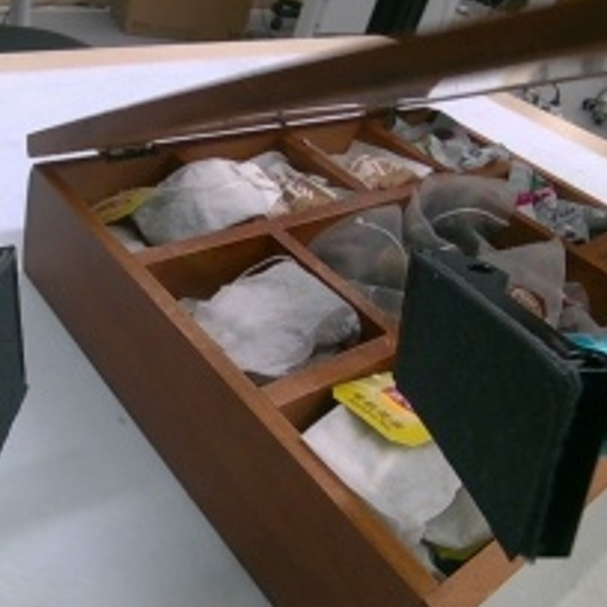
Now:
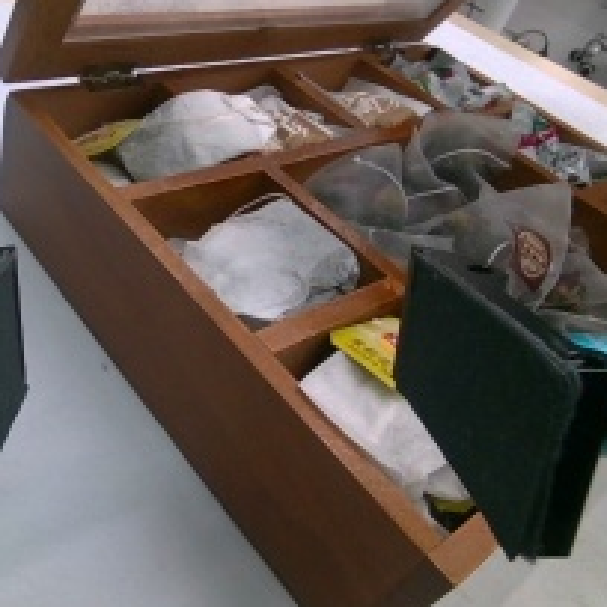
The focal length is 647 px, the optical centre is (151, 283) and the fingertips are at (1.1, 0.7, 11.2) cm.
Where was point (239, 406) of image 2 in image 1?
[246, 457]
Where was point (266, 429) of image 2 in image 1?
[271, 479]
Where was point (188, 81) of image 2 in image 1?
[200, 150]
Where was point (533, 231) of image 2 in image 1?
[526, 288]
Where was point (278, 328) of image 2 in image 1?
[282, 384]
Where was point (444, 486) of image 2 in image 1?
[443, 534]
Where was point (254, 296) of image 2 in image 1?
[260, 353]
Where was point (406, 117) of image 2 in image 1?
[407, 179]
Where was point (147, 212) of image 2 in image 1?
[160, 275]
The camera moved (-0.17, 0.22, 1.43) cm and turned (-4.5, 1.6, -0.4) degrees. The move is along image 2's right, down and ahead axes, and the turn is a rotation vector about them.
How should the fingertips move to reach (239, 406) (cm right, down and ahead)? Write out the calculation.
Match in image 1: (246, 457)
Lens distortion: small
Corrected for the turn = (246, 457) rotated by (4.5, -1.6, 0.4) degrees = (225, 404)
Shift in x = 225 - 239 = -14 px
Pixels from centre = 225 - 151 = 74 px
Depth = (focal length × move right - pixels from centre × move ahead) / shift = (647 × (-0.17) - 74 × 1.43) / (-14) = (-109.99 - 105.82) / (-14) = -215.81 / (-14) = 15.4 cm
Right of the camera = (x - centre x) × depth / focal length = (239 - 151) × 15.4 / 647 = 2.1 cm
Down from the camera = (y - centre y) × depth / focal length = (406 - 283) × 15.4 / 647 = 2.9 cm
From the fingertips = (right, down, depth) - fingertips = (2.1, 2.9, 15.4) - (1.1, 0.7, 11.2) = (1.0, 2.2, 4.2) cm
Would closing now pinch that exact spot? no
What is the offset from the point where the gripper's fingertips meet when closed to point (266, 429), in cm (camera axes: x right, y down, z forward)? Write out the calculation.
Match in image 1: (271, 479)
Lens distortion: small
Corrected for the turn = (271, 479) rotated by (4.5, -1.6, 0.4) degrees = (249, 425)
Shift in x = 249 - 266 = -17 px
Pixels from centre = 249 - 151 = 98 px
Depth = (focal length × move right - pixels from centre × move ahead) / shift = (647 × (-0.17) - 98 × 1.43) / (-17) = (-109.99 - 140.14) / (-17) = -250.13 / (-17) = 14.7 cm
Right of the camera = (x - centre x) × depth / focal length = (266 - 151) × 14.7 / 647 = 2.6 cm
Down from the camera = (y - centre y) × depth / focal length = (429 - 283) × 14.7 / 647 = 3.3 cm
From the fingertips = (right, down, depth) - fingertips = (2.6, 3.3, 14.7) - (1.1, 0.7, 11.2) = (1.5, 2.6, 3.5) cm
Would closing now pinch that exact spot? no
